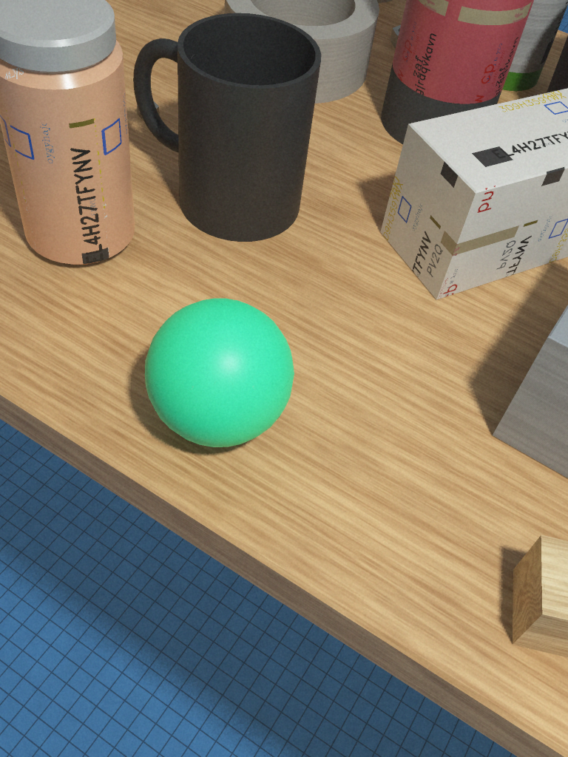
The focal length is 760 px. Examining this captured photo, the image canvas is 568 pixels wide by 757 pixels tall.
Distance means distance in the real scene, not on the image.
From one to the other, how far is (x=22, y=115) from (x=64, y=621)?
2.819 ft

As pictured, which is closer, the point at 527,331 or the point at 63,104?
the point at 63,104

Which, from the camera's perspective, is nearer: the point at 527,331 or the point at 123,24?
the point at 527,331

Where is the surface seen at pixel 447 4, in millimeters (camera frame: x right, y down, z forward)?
(96, -220, 444)

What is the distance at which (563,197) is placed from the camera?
1.351 ft

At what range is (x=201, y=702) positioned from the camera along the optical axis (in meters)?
1.000

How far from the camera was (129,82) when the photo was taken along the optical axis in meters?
0.537

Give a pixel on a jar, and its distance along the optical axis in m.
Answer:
[66,127], 0.347 m

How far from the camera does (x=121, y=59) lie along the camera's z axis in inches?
13.83

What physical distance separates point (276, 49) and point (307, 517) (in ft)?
0.856

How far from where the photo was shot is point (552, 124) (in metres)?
0.416

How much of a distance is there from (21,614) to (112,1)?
0.802 metres

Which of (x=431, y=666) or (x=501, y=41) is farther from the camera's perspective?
(x=501, y=41)

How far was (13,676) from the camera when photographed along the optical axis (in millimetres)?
997

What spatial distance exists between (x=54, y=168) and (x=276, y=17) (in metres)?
0.302

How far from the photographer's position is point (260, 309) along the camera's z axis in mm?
413

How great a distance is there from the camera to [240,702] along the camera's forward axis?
1.005 meters

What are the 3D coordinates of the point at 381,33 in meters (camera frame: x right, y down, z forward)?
(0.079, -0.281, 0.617)
